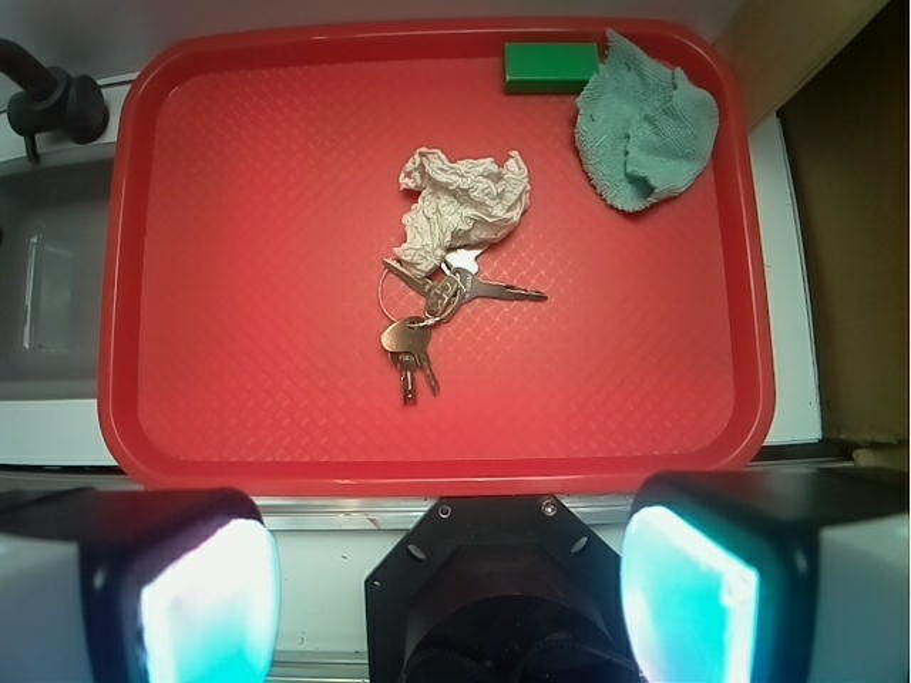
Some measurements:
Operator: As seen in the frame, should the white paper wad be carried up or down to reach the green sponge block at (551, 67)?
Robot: up
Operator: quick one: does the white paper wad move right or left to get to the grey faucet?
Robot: left
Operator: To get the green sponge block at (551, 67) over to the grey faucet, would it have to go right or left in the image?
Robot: left
